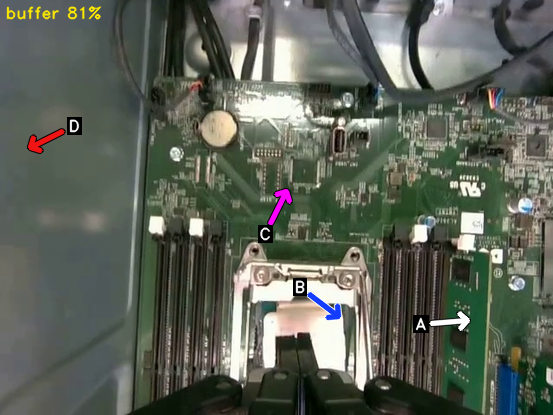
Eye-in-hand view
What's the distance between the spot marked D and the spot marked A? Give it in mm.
Close to 196 millimeters.
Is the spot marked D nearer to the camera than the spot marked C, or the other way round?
The spot marked D, by the look of it.
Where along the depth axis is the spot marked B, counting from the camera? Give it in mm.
Its depth is about 182 millimeters.
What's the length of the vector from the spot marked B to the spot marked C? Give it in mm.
Just about 73 millimeters.
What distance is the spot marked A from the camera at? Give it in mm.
About 169 millimeters from the camera.
